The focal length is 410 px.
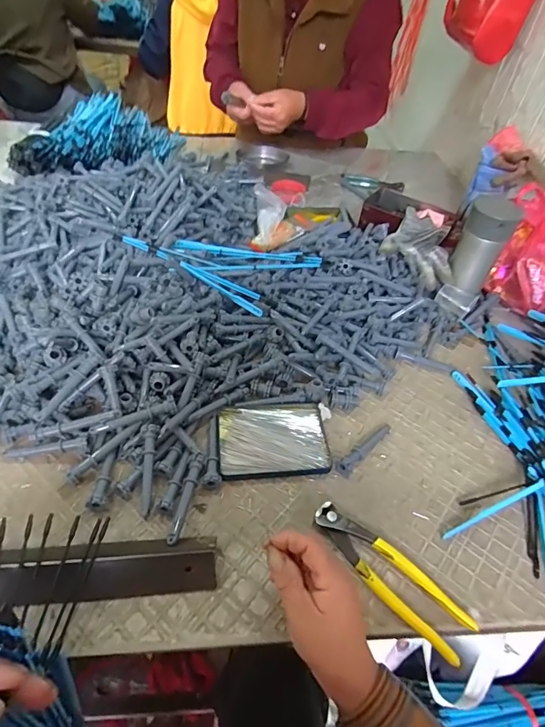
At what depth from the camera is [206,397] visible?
1.695 feet

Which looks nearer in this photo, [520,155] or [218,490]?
[218,490]

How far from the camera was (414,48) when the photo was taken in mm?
1394

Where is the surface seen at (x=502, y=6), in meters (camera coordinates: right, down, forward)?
(0.453, -0.703, 0.815)

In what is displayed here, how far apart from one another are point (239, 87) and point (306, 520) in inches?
36.13

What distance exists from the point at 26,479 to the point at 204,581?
22.1 cm

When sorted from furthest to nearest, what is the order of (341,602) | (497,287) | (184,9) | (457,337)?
(184,9)
(497,287)
(457,337)
(341,602)

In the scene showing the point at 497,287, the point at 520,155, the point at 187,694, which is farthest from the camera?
the point at 187,694

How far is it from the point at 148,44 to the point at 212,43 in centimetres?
80.9

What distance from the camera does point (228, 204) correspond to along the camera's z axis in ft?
2.615

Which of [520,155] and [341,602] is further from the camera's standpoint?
[520,155]

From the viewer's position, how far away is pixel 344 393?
540 mm

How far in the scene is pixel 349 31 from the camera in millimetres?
896

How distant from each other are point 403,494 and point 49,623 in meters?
0.357

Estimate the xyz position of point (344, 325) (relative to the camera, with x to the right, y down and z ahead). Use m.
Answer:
(0.107, -0.057, 0.615)

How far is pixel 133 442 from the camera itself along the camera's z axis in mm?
460

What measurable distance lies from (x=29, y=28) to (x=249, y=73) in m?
1.255

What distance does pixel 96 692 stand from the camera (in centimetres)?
89.0

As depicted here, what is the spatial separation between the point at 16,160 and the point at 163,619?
3.160 ft

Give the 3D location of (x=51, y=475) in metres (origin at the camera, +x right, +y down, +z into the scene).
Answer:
(-0.238, 0.120, 0.445)

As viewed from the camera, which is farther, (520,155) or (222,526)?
(520,155)

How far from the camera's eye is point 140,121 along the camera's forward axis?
1.043 metres

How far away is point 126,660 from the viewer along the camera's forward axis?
3.025ft
